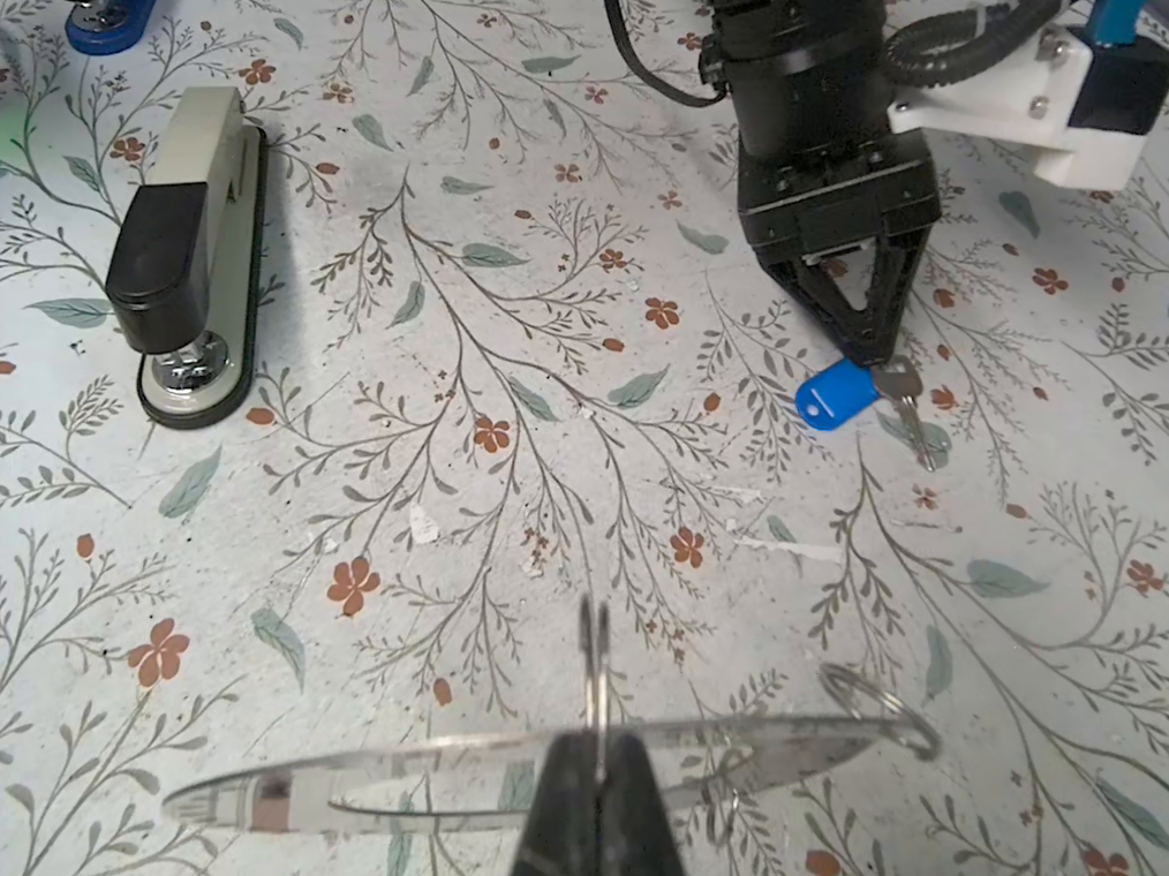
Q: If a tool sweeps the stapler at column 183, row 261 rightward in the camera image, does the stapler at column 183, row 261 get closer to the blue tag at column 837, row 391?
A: Yes
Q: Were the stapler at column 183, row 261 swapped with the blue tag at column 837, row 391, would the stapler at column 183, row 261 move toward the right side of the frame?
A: Yes
